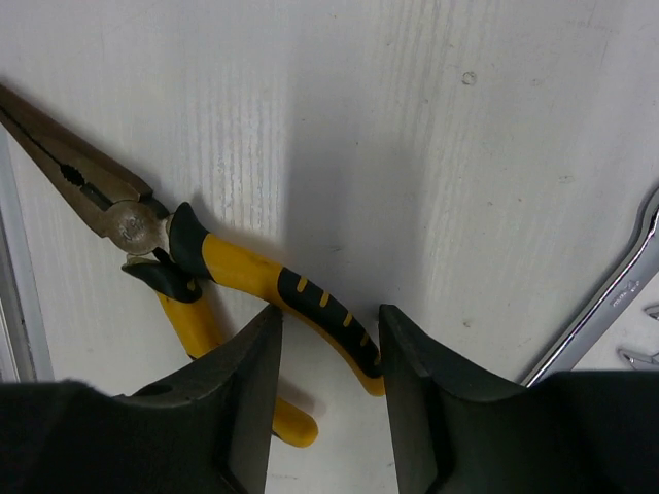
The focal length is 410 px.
1. From the camera, how far is the spot at x=297, y=265? I need it in metres. Answer in a sentence.
The camera sees the spot at x=297, y=265 at a depth of 0.139 meters.
2. Are the camera and the spot at x=3, y=333 separated by more than 0.071 meters?
yes
3. How far off is the spot at x=32, y=310 from whoever took this picture? I need it in metres. Answer in a sentence.
From the viewpoint of this photo, the spot at x=32, y=310 is 0.148 meters away.
4. The spot at x=331, y=39 — depth? I need it in metres. Answer in a sentence.
The estimated depth of the spot at x=331, y=39 from the camera is 0.114 meters.
